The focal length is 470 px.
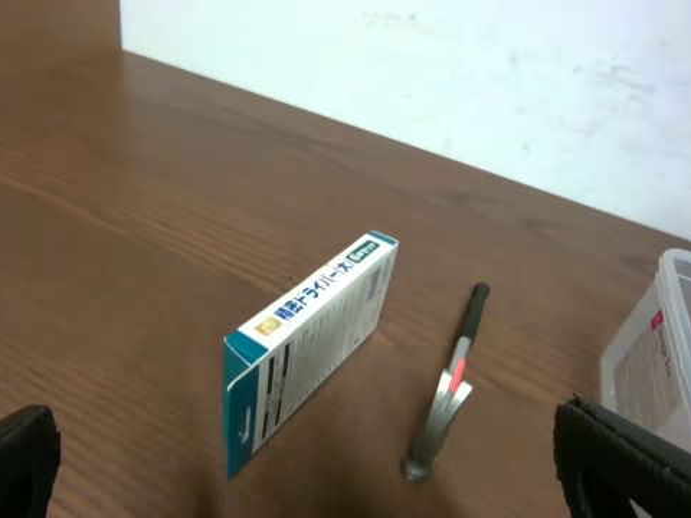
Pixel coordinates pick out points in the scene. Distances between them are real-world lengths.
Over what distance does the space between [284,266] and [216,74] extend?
0.411 meters

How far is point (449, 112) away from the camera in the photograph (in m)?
0.580

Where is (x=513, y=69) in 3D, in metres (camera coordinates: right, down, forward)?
(0.187, -0.212, 0.531)

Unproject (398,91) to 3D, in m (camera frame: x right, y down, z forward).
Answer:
(0.065, -0.209, 0.586)

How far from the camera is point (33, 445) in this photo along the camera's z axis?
0.251ft

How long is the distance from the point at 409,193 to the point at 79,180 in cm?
32.5

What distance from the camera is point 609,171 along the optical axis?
1.831 ft

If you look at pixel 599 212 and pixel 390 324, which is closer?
pixel 390 324

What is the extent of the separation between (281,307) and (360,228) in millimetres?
225

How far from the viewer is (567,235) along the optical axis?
518mm

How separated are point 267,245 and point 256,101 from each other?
316mm

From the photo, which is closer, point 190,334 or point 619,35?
point 190,334

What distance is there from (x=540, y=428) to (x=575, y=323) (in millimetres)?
129

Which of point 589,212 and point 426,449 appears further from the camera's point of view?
point 589,212

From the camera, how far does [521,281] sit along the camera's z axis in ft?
1.412

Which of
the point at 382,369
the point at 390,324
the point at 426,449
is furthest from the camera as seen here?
the point at 390,324

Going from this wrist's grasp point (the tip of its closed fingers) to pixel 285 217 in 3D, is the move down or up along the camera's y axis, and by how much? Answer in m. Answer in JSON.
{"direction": "up", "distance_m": 0.072}

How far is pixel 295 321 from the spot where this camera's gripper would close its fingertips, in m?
0.129

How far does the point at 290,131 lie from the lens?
1.885ft

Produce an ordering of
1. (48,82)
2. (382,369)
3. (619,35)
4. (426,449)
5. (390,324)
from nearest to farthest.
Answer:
1. (426,449)
2. (382,369)
3. (390,324)
4. (619,35)
5. (48,82)

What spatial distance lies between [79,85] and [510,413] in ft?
1.925

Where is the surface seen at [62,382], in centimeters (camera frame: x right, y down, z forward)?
(-16.0, 7.0, 25.4)

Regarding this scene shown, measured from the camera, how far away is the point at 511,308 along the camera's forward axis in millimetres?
395

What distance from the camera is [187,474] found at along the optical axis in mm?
232

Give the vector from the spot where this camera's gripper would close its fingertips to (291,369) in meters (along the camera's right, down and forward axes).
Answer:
(-0.022, 0.022, 0.141)

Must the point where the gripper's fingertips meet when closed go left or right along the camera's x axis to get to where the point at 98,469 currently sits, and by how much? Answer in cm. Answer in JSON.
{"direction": "left", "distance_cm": 11.7}

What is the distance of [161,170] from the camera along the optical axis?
0.444m
